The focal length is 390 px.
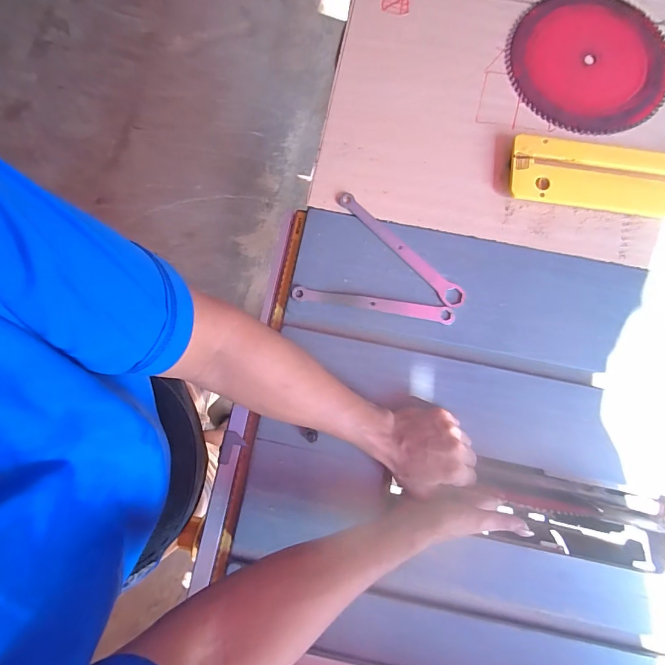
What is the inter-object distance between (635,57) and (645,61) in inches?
0.63

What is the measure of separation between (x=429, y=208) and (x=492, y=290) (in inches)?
5.66

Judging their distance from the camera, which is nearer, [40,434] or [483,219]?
[40,434]

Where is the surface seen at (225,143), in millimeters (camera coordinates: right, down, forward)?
(-391, -695, 1399)

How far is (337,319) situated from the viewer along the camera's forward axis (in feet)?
1.697

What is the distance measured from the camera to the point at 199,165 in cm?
138.5

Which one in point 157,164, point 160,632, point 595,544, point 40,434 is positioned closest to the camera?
point 40,434

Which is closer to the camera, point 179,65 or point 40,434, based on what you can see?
point 40,434

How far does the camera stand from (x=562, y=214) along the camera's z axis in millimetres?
533

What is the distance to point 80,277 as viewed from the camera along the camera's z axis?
0.221 metres

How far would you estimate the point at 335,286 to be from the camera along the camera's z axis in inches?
20.53

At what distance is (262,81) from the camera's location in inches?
58.72

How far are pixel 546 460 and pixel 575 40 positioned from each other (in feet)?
2.012

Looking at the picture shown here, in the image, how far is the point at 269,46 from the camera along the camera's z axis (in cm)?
150.0

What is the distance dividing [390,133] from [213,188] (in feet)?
3.237

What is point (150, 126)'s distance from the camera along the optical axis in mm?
1356

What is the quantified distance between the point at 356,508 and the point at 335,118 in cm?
53.8

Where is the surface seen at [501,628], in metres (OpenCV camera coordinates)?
(0.204, 0.356, 0.474)

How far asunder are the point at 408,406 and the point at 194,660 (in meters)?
0.320

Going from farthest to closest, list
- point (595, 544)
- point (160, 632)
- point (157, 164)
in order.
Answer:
1. point (157, 164)
2. point (595, 544)
3. point (160, 632)

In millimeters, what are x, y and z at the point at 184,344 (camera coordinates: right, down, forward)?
(-106, 8, 277)

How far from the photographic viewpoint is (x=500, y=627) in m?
0.474

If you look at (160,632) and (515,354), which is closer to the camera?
(160,632)
